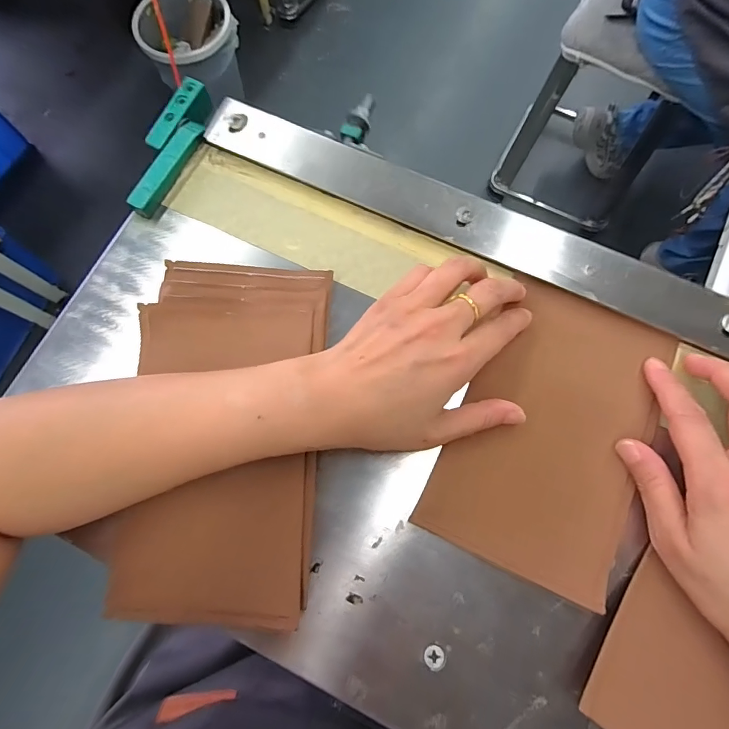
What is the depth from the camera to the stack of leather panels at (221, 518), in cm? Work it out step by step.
Edges: (211, 263), (183, 624)
Physical size parallel to the image plane ≈ 22.5 cm
Size in the image = √((211 − 183)² + (624 − 263)²) = 362 px
Focal length ≈ 430 px
Depth = focal length × physical size ÷ size in the image = 430 × 22.5 ÷ 362 = 26.7 cm
